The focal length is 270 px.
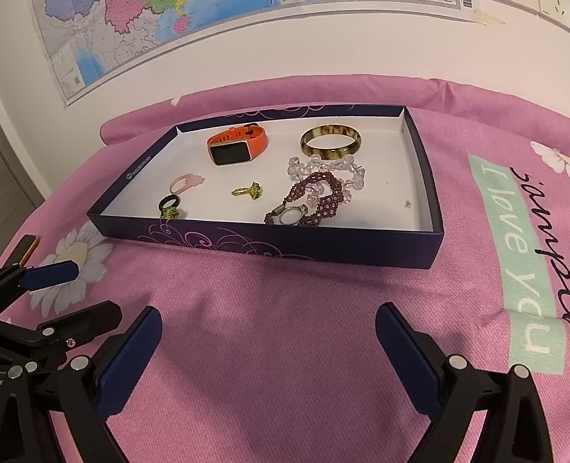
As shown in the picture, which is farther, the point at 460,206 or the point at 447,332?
the point at 460,206

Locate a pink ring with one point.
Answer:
[186,182]

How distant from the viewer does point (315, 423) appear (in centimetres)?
9.7

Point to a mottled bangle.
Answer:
(331, 140)

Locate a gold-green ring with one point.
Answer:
[249,191]

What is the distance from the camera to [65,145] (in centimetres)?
64.8

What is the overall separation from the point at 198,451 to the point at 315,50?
0.43 meters

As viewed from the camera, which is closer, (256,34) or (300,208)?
(300,208)

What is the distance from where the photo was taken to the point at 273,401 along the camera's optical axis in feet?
0.35

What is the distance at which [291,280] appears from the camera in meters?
0.16

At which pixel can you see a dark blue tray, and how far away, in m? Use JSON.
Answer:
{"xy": [266, 245], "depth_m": 0.163}

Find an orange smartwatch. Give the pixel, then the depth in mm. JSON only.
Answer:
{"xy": [236, 146], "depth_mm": 250}

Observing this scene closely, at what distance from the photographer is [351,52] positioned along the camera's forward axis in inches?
11.32

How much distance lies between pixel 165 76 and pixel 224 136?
250 millimetres

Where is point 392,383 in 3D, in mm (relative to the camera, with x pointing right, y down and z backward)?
(52, 72, -103)

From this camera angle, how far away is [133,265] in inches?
7.49

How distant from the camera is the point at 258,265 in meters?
0.17

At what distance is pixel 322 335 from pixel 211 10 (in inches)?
17.21

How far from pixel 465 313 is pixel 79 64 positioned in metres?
0.79

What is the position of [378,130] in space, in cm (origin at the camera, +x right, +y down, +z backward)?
(10.4, -11.1, -26.2)

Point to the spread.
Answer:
(524, 264)

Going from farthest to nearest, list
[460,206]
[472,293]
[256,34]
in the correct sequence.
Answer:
[256,34]
[460,206]
[472,293]

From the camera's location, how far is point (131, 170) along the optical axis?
26.3cm
